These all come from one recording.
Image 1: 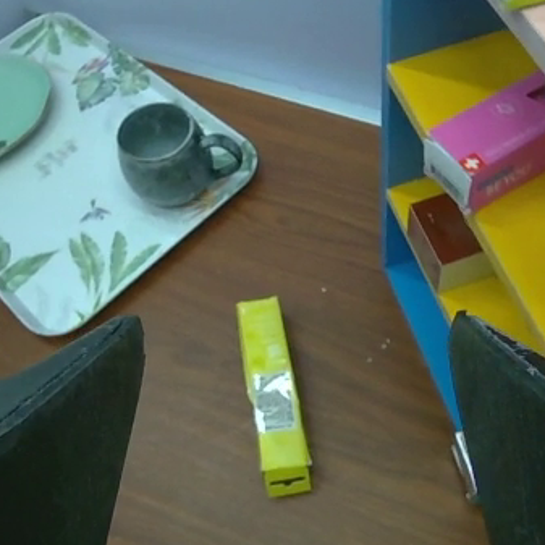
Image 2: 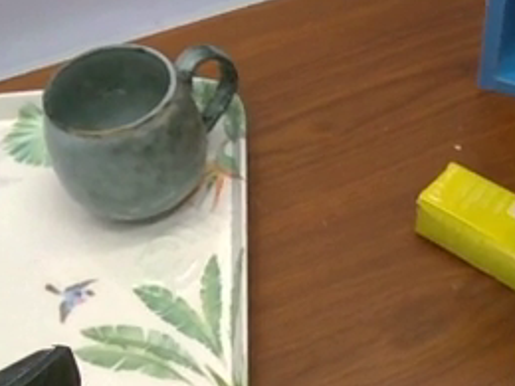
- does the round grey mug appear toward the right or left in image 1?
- Left
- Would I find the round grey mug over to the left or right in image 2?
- Left
